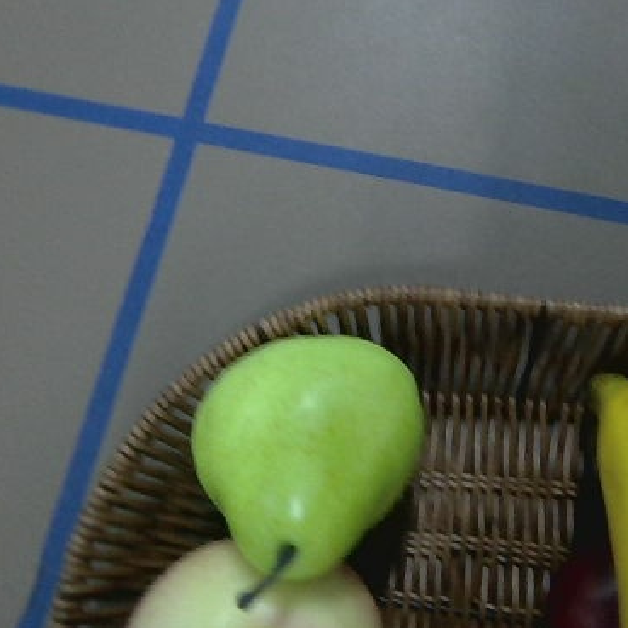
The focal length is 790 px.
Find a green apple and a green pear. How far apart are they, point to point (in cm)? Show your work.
Green apple: at (186, 620), depth ≈ 22.9 cm
Green pear: at (308, 426), depth ≈ 23.6 cm
Gap across the image ≈ 6.5 cm
Depth gap = 23.6 − 22.9 = 0.7 cm
Total distance = √(gap across the image² + depth gap²) = √(6.5² + 0.7²) = 6.5 cm
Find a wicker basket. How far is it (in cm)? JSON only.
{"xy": [501, 365], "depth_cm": 30.5}
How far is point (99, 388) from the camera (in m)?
0.32
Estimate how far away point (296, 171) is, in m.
0.34
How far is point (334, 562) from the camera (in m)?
0.23
